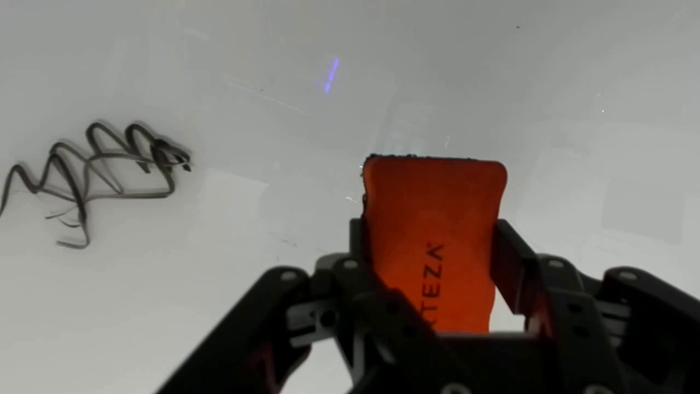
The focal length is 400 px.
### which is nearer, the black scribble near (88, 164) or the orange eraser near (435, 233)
I'd say the orange eraser.

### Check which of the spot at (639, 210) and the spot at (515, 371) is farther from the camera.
The spot at (639, 210) is further.

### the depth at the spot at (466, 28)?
About 260 mm from the camera.

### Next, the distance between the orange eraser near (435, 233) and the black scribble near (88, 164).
About 246 mm.

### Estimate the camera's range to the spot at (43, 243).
278 mm or so.

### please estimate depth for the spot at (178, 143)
Maybe 271 mm.

